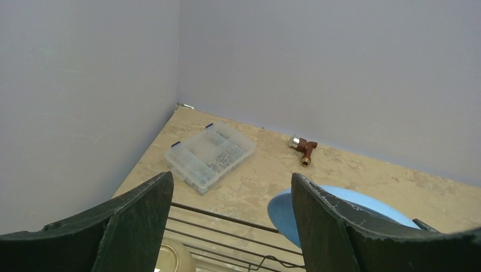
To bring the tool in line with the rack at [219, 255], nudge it left.
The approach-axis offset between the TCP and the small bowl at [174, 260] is 2.4 cm.
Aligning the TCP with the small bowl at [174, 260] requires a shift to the left.
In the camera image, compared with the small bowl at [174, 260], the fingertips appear higher.
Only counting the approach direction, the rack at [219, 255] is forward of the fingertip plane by 6.2 cm.
